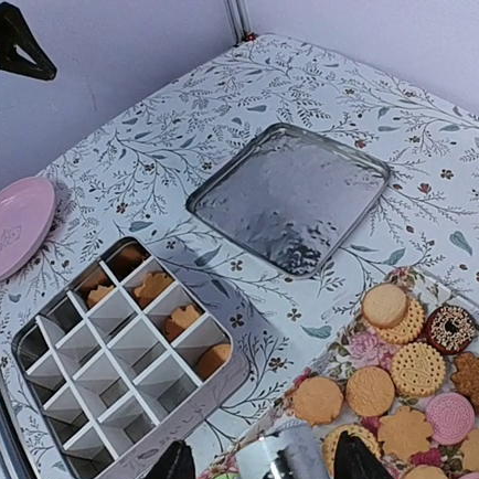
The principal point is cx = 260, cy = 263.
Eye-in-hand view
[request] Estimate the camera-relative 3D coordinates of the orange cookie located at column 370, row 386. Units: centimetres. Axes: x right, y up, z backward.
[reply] 9.0, -10.1, -28.8
